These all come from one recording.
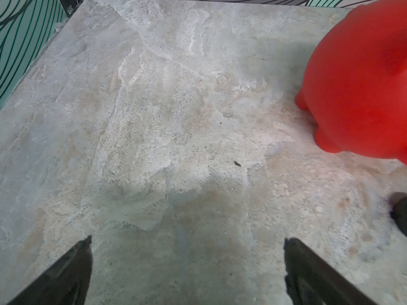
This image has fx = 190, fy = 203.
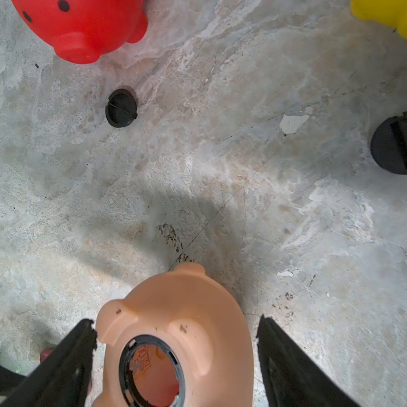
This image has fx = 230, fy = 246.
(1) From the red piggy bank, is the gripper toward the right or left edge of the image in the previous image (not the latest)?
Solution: left
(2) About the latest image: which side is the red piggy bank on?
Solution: left
